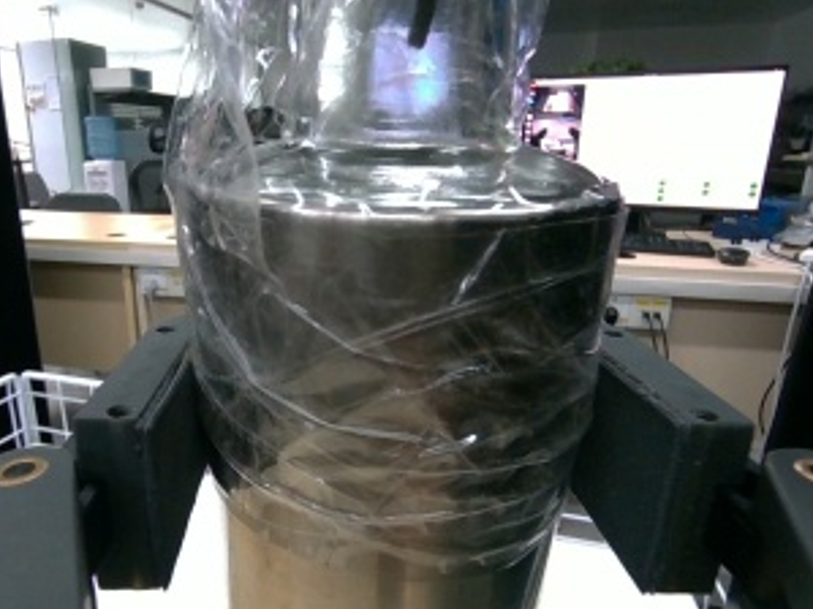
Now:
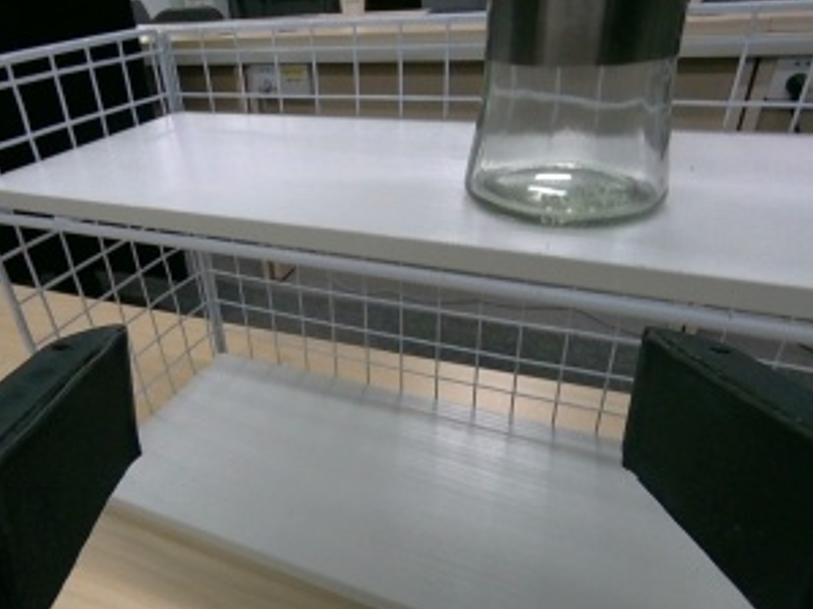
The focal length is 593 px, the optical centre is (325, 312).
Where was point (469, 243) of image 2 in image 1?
out of view
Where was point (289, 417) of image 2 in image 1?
out of view
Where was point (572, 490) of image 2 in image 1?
out of view
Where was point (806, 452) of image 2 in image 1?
on the gripper
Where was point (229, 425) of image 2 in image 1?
out of view
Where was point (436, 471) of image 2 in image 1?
out of view
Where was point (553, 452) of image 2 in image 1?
out of view
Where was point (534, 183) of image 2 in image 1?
out of view
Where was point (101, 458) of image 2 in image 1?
on the gripper
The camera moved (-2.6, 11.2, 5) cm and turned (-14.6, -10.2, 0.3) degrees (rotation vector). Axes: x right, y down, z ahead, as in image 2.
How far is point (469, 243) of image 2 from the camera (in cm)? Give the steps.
Match in image 1: out of view, so can't triangulate
Depth ~ 17.7 cm
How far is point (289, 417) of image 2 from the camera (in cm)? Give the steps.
Match in image 1: out of view, so can't triangulate
Depth ~ 40.3 cm
